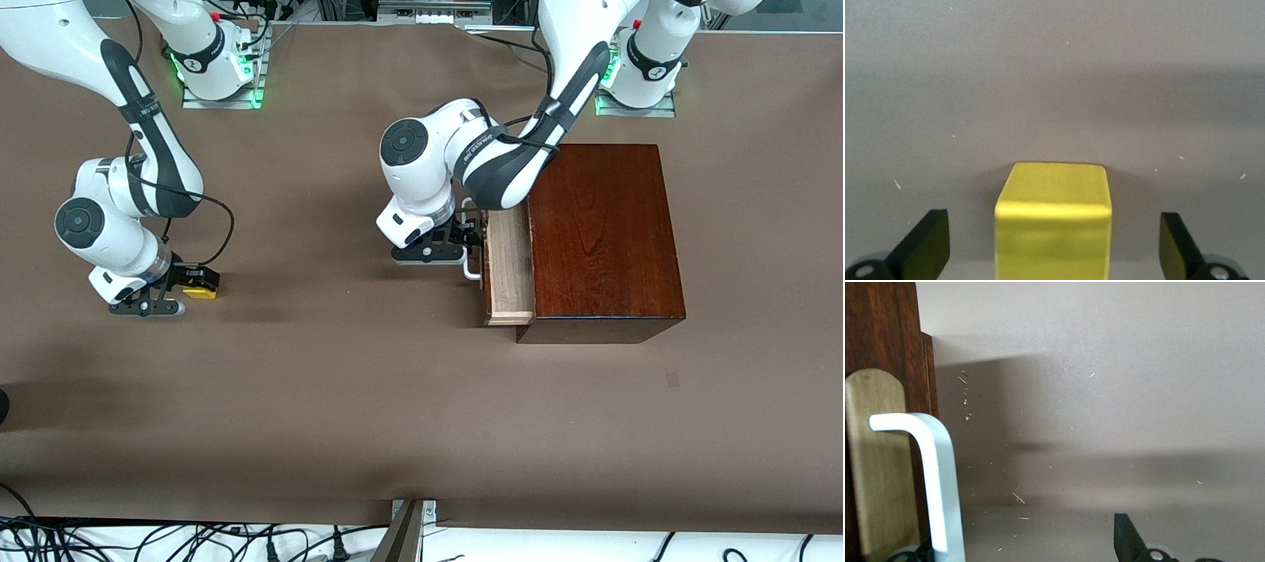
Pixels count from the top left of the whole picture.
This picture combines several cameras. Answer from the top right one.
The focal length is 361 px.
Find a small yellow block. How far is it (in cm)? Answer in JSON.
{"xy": [1053, 247], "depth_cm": 15.2}
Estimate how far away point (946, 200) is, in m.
0.20
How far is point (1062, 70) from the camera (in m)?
0.19
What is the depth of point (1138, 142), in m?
0.20
